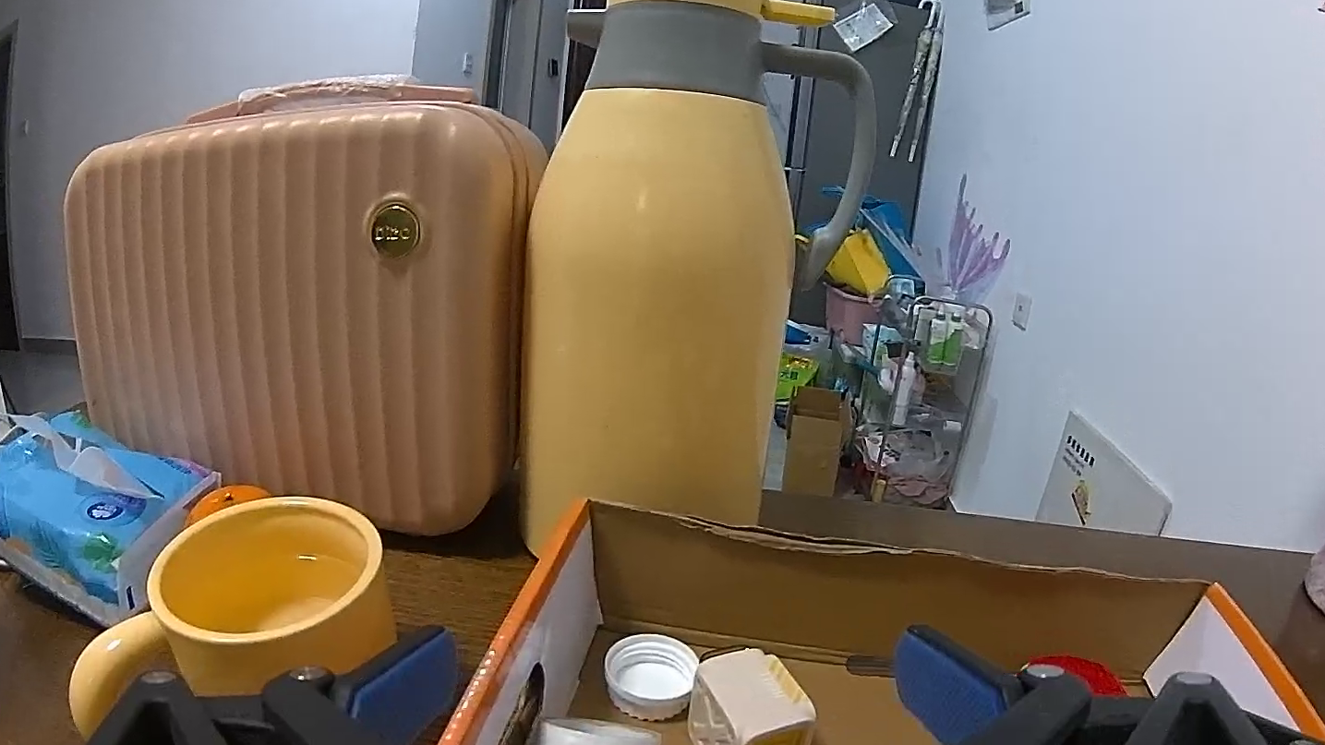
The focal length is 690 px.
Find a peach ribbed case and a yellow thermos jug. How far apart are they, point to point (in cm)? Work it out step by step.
Peach ribbed case: at (246, 335), depth ≈ 30.7 cm
Yellow thermos jug: at (662, 247), depth ≈ 29.3 cm
Difference across the image ≈ 22.0 cm
Depth difference = 30.7 − 29.3 = 1.4 cm
Total distance = √(difference across the image² + depth difference²) = √(22.0² + 1.4²) = 22.0 cm
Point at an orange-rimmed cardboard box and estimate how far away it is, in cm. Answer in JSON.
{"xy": [616, 572], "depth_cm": 30.9}
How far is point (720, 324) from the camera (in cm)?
31.4
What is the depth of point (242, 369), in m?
0.314
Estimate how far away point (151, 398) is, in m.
0.322
